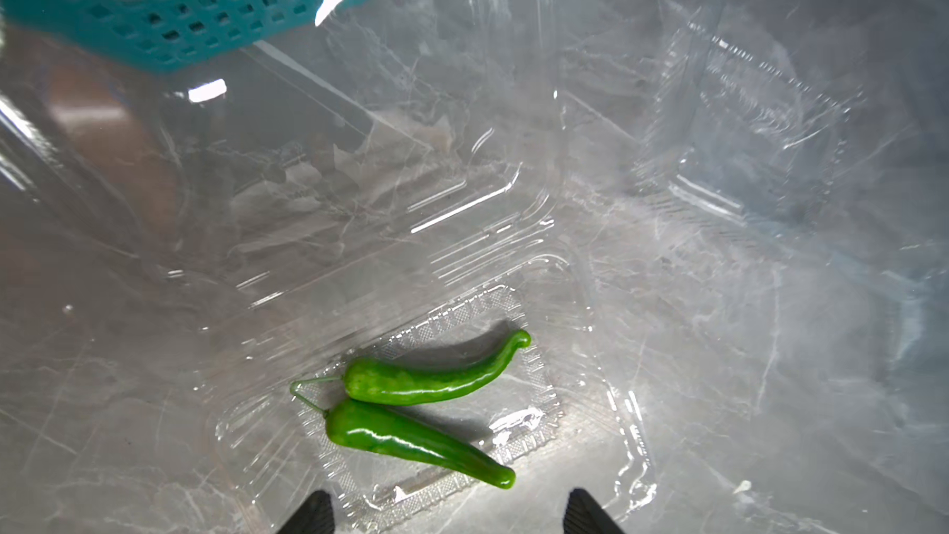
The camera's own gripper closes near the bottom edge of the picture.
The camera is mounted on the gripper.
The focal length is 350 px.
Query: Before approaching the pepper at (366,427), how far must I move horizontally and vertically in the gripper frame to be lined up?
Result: 4.4 cm left; 4.3 cm down
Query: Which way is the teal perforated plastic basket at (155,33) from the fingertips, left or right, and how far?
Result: 12.0 cm left
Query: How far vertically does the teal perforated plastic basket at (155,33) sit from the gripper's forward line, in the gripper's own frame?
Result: 11.7 cm up
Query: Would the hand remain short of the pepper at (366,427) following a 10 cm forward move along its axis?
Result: no
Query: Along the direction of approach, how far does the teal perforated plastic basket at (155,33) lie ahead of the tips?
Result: 11.2 cm
